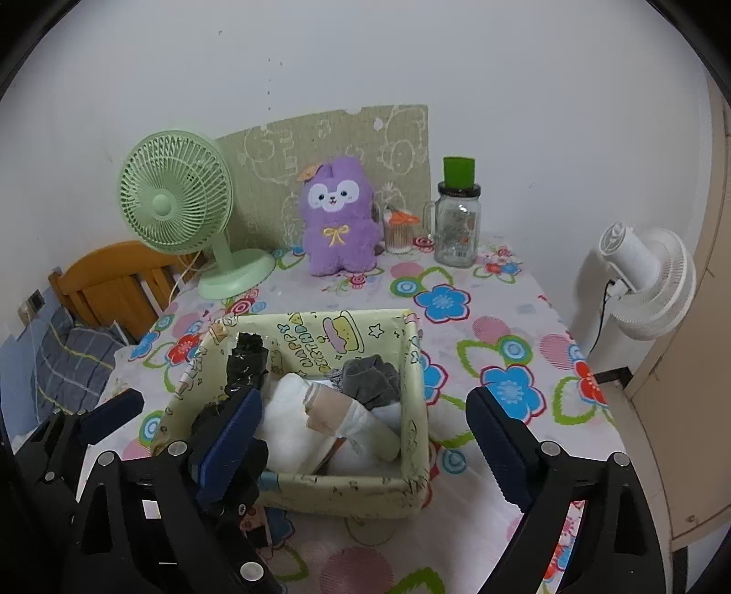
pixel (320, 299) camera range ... 43.8 centimeters
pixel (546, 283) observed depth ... 63.2 centimeters
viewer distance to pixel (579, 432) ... 20.7 centimeters
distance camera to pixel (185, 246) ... 38.9 centimeters
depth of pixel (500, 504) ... 17.6 centimeters
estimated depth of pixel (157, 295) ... 67.5 centimeters
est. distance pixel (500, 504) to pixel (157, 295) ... 91.0 centimeters
